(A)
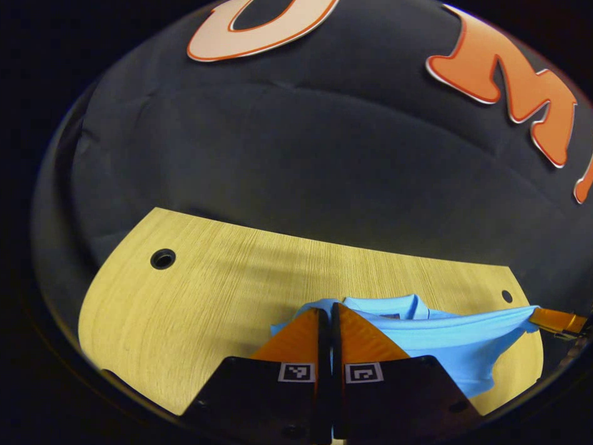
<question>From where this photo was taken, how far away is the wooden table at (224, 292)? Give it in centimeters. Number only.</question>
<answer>30.6</answer>
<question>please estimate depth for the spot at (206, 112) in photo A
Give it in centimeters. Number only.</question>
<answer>26.6</answer>
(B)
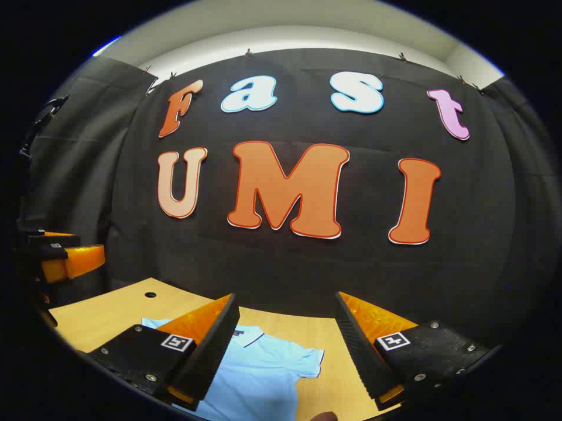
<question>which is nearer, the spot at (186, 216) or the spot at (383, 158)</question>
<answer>spot at (383, 158)</answer>
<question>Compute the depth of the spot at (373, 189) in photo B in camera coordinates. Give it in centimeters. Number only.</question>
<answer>50.6</answer>
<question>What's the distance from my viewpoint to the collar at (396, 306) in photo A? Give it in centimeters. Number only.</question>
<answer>29.6</answer>
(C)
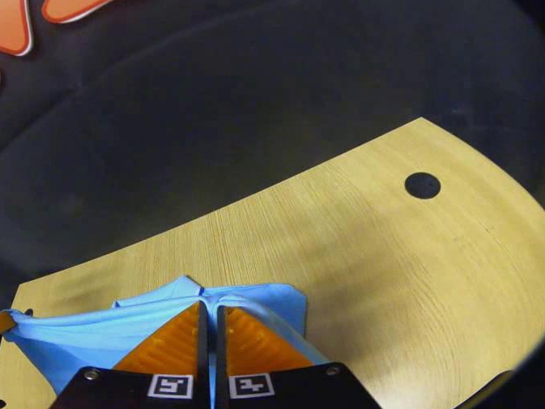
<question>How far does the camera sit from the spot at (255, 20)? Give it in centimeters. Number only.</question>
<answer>20.2</answer>
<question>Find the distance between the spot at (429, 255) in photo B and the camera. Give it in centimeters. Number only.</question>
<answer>47.6</answer>
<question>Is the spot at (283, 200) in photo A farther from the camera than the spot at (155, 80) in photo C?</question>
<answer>yes</answer>
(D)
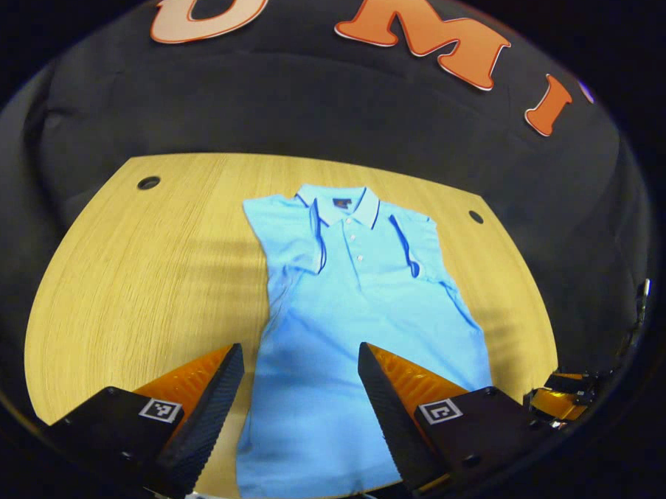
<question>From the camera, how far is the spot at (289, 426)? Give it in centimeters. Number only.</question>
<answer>18.7</answer>
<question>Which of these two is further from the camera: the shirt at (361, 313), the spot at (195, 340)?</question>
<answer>shirt at (361, 313)</answer>
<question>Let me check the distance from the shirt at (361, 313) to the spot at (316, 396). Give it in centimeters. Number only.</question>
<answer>14.2</answer>
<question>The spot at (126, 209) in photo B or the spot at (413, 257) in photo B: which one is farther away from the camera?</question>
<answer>spot at (126, 209) in photo B</answer>
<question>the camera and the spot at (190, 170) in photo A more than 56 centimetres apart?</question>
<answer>no</answer>
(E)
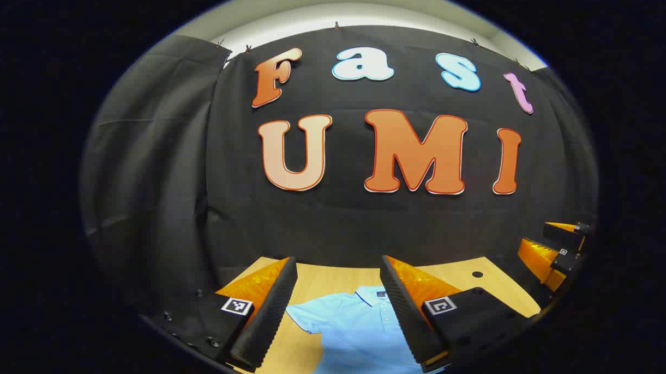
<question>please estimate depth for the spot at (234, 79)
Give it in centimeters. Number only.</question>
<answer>68.9</answer>
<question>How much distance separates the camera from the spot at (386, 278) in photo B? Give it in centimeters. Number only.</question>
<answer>51.4</answer>
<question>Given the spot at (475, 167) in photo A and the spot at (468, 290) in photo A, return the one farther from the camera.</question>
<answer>spot at (468, 290) in photo A</answer>
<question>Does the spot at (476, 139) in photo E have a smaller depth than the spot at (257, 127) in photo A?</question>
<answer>no</answer>
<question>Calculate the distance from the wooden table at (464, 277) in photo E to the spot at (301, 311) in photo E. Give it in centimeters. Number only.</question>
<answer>65.3</answer>
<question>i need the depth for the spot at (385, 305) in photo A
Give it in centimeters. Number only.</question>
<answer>29.8</answer>
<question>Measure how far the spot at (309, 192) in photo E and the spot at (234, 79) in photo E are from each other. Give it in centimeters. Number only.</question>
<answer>86.4</answer>
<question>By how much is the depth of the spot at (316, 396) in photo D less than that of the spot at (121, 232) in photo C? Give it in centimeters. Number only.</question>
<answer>17.3</answer>
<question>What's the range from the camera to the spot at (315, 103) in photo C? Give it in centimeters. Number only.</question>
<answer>31.0</answer>
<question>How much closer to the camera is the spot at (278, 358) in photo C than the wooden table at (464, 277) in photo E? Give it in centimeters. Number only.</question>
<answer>38.3</answer>
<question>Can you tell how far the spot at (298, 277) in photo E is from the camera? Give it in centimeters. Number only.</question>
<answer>63.1</answer>
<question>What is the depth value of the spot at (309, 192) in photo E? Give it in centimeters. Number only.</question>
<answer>67.7</answer>
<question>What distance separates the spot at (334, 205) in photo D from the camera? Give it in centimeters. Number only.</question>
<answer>46.8</answer>
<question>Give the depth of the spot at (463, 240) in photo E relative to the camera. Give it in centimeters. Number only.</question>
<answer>56.8</answer>
